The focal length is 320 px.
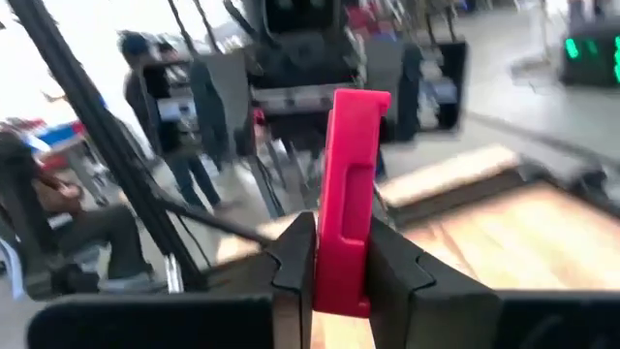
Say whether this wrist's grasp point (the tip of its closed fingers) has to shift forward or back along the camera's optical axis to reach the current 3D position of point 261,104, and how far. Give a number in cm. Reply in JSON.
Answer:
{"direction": "forward", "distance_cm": 7.7}

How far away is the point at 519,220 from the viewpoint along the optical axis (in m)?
0.54

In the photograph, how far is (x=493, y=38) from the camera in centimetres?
495.7

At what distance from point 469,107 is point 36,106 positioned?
5.13 m

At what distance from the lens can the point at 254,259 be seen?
676 millimetres

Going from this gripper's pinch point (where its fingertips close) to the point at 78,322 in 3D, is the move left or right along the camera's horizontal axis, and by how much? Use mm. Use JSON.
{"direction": "left", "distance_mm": 37}

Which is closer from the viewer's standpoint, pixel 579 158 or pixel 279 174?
pixel 579 158

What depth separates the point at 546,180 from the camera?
0.60 metres

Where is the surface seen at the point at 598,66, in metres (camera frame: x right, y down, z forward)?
(2.547, -0.932, 2.746)

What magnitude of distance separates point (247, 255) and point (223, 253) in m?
0.09

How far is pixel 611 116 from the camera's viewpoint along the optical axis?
7.721 feet

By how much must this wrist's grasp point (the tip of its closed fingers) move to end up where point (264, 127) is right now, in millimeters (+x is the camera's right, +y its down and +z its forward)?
(-38, -47, 91)

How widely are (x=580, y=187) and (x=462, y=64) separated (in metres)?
0.53

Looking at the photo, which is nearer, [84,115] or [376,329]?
[376,329]

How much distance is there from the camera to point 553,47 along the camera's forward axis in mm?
3761

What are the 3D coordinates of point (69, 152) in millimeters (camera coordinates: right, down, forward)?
(-2779, -232, 3628)

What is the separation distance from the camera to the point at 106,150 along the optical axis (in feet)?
1.71

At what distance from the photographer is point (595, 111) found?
2.50 meters

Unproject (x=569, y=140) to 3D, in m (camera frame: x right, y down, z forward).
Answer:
(1.893, -0.236, 2.264)

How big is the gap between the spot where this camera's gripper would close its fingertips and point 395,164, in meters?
2.83

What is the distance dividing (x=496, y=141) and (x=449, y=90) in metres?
2.85

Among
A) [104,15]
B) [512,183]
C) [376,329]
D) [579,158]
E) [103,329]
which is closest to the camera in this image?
[103,329]

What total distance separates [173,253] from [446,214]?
21.21 inches

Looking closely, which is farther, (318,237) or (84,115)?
(84,115)

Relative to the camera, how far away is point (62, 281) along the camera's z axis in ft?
2.03

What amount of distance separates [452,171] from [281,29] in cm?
66.4

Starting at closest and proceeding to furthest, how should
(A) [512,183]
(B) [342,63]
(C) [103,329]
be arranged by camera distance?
1. (C) [103,329]
2. (B) [342,63]
3. (A) [512,183]
